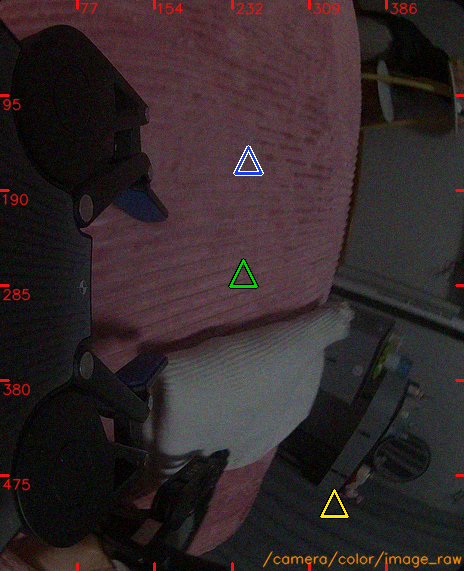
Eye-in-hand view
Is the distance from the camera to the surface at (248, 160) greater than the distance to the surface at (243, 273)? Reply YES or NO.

NO

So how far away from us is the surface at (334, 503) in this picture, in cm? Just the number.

120

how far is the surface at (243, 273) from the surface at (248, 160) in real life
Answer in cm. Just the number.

9

